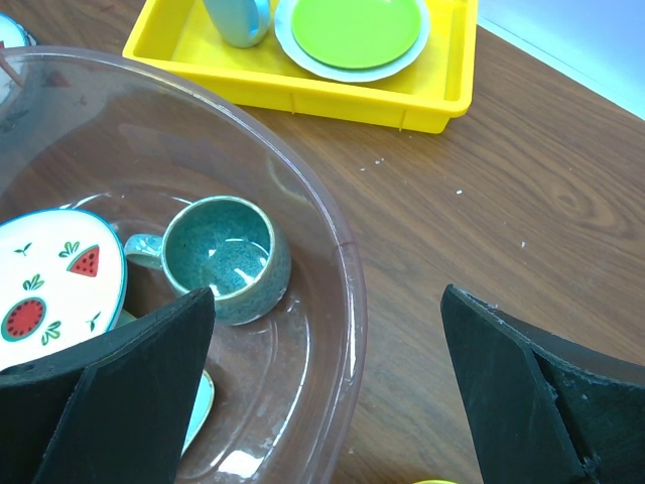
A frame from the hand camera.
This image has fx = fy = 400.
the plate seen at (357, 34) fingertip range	41 cm
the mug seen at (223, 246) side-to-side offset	11 cm to the left
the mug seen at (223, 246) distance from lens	39 cm
